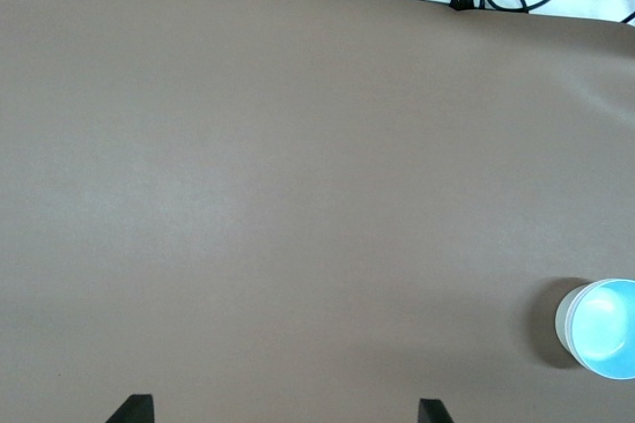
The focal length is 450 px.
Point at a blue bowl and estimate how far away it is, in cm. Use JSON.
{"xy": [618, 329], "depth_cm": 57.2}
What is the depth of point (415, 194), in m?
0.582
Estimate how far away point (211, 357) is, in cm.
57.9
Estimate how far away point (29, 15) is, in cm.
57.7
